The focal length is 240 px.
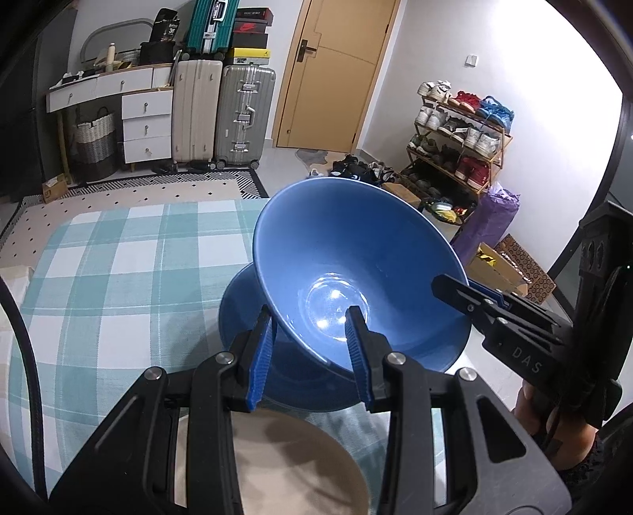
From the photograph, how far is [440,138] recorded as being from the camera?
1.724 metres

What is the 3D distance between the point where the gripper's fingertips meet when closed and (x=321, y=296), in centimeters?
7.2

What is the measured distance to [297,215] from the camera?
199mm

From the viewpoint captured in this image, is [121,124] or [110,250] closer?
[110,250]

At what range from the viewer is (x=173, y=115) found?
1.436 m

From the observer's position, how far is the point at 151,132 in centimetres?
144.5

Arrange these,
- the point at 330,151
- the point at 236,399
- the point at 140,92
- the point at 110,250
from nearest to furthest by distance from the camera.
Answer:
the point at 236,399, the point at 110,250, the point at 140,92, the point at 330,151

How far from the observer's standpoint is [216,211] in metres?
0.569

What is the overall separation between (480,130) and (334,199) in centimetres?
180.2

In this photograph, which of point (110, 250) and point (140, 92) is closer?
point (110, 250)

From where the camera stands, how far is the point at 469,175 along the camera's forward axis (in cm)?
145.4

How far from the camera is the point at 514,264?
1.307 m

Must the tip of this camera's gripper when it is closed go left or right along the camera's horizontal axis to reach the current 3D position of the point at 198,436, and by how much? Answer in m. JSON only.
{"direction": "left", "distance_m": 0.028}

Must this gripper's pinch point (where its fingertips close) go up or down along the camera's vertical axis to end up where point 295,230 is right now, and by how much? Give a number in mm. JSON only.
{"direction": "up", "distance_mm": 49}

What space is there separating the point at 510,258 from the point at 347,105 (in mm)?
2421

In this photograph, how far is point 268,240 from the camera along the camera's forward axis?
0.162m

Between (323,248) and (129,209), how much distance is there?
0.567 metres

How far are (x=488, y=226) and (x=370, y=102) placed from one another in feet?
7.242

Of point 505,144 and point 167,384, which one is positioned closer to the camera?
point 167,384

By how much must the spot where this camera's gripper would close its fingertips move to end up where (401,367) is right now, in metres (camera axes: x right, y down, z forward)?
(0.030, 0.005, -0.062)

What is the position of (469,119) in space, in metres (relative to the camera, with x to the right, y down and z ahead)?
(1.276, -1.037, 1.439)

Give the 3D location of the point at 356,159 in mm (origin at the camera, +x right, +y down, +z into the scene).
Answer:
(480, -934, 2424)

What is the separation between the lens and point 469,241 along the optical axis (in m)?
1.451

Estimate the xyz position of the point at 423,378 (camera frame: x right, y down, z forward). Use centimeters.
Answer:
(3.6, 4.1, 6.2)

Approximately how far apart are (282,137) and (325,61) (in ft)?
3.451

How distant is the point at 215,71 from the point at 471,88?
2.160 m

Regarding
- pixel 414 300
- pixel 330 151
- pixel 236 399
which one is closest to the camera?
pixel 236 399
